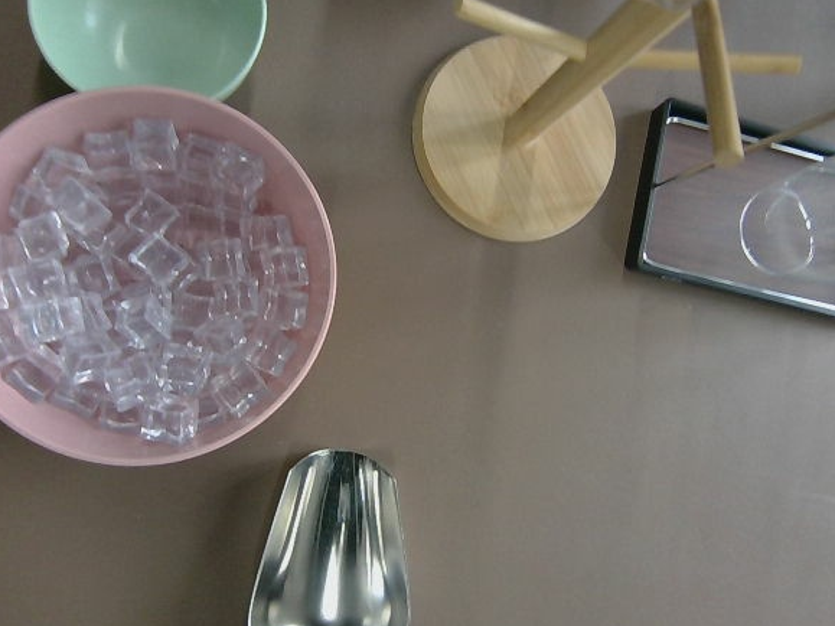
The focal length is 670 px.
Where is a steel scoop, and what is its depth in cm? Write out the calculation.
Location: (329, 605)
Opposite edges: (263, 558), (404, 558)
Size in the image = 404 − 263 = 141 px
Physical size ≈ 9.0 cm
Distance from the camera = focal length × physical size / size in the image = 670 × 9.0 / 141 = 42.8 cm
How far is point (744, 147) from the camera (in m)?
0.510
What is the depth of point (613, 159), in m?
0.488
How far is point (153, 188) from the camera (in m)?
0.395
